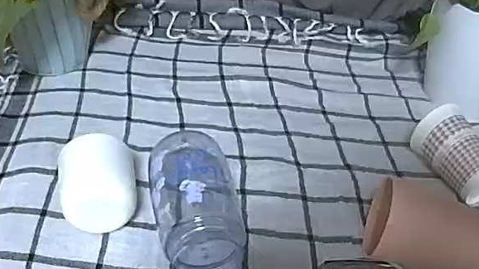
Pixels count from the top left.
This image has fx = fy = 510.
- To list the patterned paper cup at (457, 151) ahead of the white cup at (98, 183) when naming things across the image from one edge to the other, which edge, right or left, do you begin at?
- right
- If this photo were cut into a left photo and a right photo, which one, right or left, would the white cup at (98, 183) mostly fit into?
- left
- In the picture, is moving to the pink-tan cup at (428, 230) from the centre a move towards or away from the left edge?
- away from
